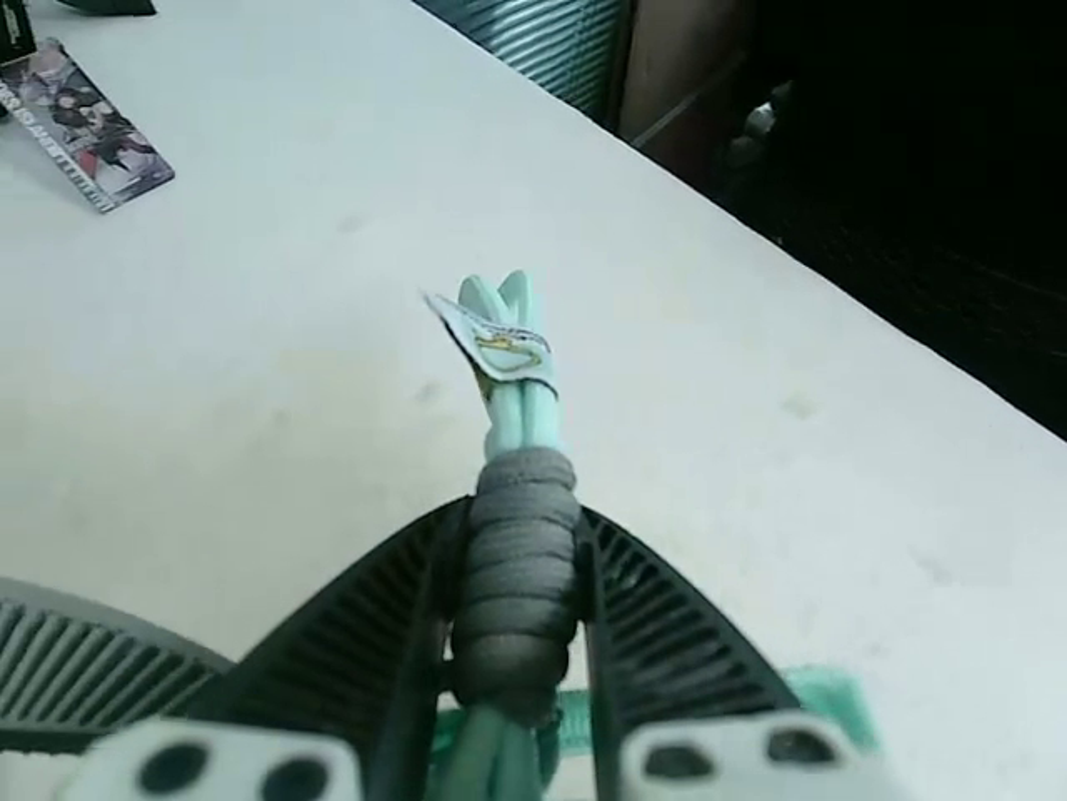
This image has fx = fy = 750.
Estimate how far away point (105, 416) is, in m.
0.35
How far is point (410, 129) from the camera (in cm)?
48.7
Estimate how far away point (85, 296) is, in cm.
37.6
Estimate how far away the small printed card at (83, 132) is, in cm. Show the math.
Real size ≈ 10.5 cm
Endpoints: (18, 60), (139, 194)
Apparent size = sqrt((139 - 18)^2 + (194 - 60)^2) = 181 px
Distance from the camera = focal length * real size / apparent size = 750 * 10.5 / 181 = 43.5 cm
